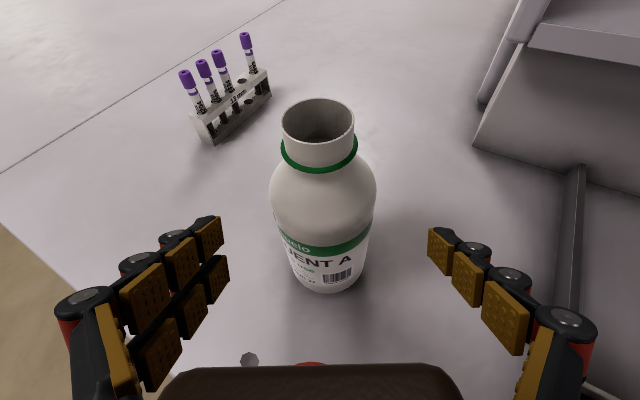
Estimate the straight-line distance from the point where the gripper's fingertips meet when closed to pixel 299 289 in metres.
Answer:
0.139

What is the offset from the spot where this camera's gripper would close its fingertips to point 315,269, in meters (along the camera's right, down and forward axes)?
(-0.007, 0.029, 0.062)

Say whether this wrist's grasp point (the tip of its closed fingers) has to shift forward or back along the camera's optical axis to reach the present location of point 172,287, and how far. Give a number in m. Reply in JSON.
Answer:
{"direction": "back", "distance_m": 0.046}

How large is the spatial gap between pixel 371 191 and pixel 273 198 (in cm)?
6.8

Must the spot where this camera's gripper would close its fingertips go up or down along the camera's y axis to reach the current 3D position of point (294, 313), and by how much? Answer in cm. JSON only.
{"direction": "down", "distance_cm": 8.4}

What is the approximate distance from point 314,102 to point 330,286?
0.556ft

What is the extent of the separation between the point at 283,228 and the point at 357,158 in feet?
0.236

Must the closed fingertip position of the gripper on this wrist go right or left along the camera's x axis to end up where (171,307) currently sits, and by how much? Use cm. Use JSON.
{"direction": "left", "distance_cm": 7.0}

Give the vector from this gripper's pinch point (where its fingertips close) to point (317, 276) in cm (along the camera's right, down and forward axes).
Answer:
(-0.5, 3.9, 7.5)

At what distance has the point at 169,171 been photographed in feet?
1.314

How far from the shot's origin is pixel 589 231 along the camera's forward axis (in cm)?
30.8

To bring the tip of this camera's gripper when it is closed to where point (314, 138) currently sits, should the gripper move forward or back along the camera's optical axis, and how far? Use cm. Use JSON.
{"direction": "forward", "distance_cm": 2.6}

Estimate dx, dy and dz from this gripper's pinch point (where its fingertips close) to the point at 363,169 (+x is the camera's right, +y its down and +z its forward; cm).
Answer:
(2.6, -5.0, 1.9)

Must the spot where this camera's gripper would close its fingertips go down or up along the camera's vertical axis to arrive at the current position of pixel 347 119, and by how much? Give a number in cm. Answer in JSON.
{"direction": "up", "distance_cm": 7.7}

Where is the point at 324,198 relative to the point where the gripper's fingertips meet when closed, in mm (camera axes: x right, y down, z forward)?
(0, -30, 3)

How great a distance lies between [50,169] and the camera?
41.7cm

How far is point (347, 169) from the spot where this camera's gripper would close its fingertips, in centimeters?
5.0

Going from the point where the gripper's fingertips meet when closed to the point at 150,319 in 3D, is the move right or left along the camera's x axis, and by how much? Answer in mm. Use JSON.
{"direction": "left", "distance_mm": 66}

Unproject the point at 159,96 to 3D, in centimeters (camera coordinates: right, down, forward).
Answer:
(-30.5, -19.7, 52.1)

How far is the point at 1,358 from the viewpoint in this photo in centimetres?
105.6
